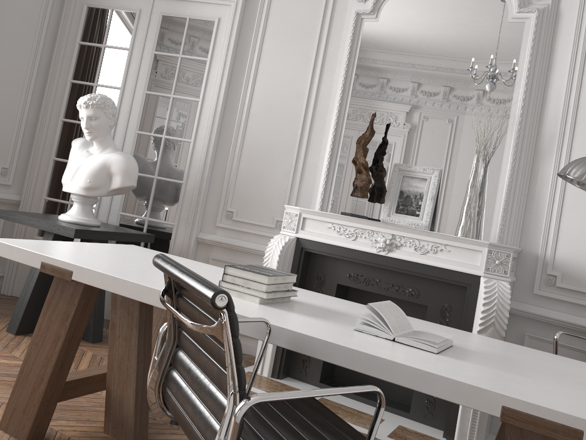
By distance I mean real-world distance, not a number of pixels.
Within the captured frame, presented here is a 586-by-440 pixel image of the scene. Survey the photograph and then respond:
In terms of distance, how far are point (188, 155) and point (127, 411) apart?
231 centimetres

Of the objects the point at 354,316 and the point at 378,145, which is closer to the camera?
the point at 354,316

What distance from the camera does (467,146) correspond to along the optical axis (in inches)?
145

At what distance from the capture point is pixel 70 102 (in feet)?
14.9

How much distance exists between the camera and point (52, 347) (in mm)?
2233

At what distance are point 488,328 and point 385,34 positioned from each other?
2174mm

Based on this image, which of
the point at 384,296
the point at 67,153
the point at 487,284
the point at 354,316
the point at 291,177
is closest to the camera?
the point at 354,316

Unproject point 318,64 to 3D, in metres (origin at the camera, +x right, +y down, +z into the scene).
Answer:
(0.19, -1.21, 4.21)

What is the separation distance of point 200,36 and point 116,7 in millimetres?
799

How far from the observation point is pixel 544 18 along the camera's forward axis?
3512 mm

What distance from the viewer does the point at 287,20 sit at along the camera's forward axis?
4.27 meters

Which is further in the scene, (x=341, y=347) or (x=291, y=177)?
(x=291, y=177)

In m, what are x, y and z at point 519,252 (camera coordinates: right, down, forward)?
(1.41, 0.20, 3.50)

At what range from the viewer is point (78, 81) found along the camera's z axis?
14.8ft

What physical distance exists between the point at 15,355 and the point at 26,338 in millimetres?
370

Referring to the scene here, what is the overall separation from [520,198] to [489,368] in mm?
2104

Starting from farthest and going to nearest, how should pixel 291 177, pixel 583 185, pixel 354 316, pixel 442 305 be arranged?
pixel 291 177 → pixel 442 305 → pixel 354 316 → pixel 583 185

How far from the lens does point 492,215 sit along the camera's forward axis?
3.58 meters

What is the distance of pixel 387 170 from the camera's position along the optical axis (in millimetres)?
3905

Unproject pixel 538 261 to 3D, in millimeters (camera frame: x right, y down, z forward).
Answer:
(1499, 247, 3437)

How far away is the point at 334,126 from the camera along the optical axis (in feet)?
13.3

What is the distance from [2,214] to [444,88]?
10.3 ft

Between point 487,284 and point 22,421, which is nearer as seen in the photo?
point 22,421
